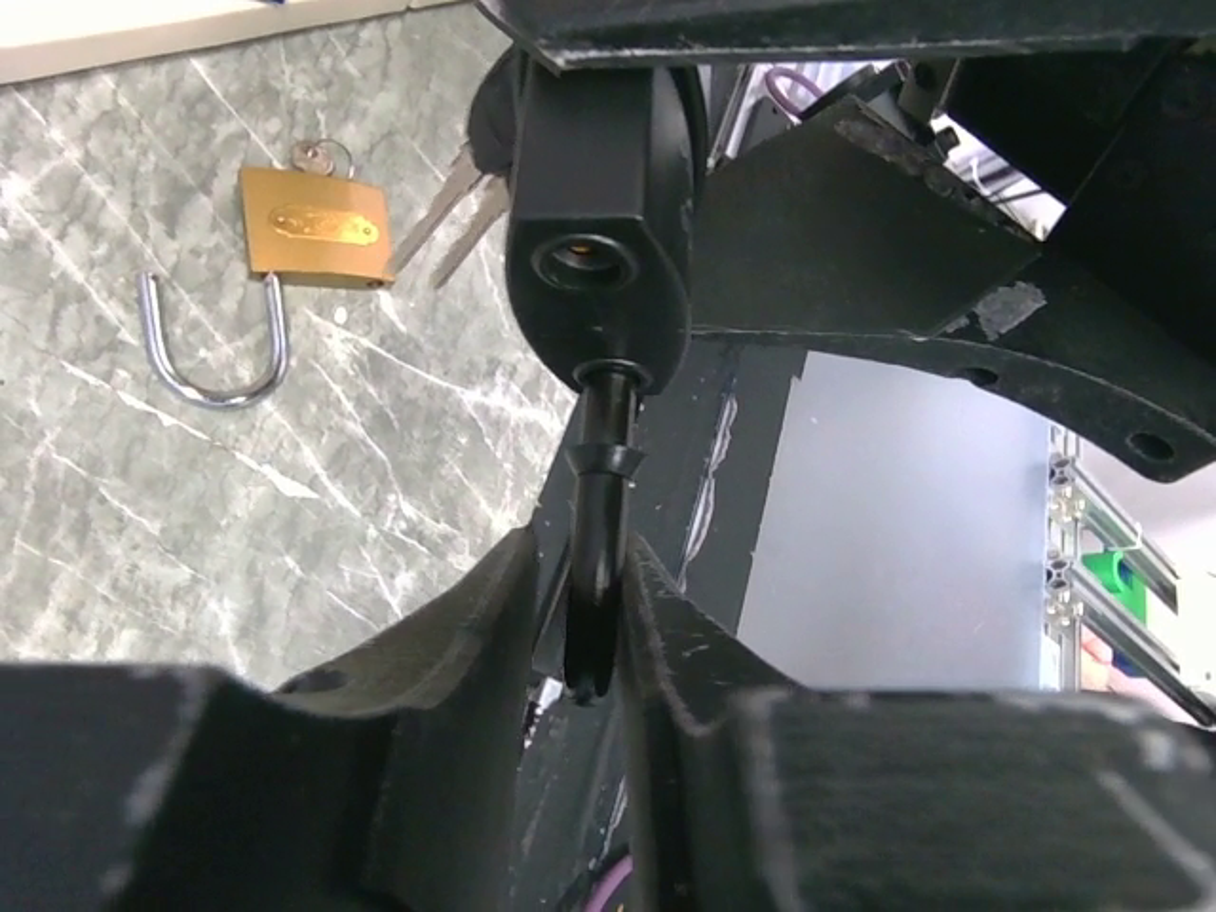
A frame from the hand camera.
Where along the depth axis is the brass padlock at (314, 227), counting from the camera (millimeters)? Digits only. 343
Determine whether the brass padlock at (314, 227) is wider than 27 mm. Yes
